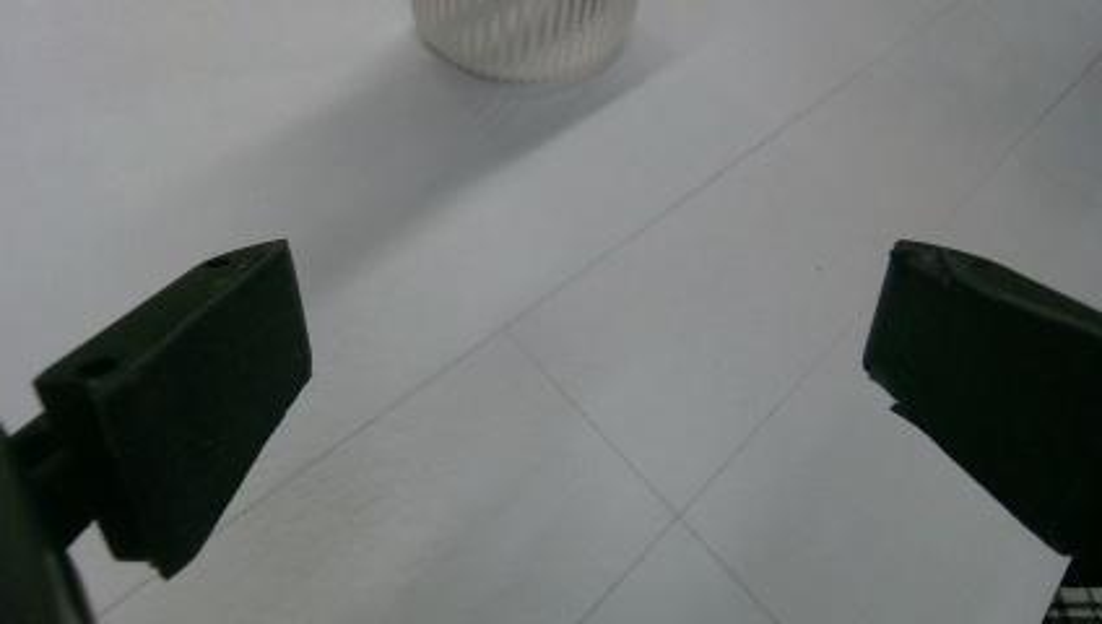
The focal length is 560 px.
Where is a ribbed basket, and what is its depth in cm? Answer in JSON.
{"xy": [526, 32], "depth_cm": 26.1}
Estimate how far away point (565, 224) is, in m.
0.248
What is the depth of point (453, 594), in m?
0.169
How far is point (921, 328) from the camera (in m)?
0.079
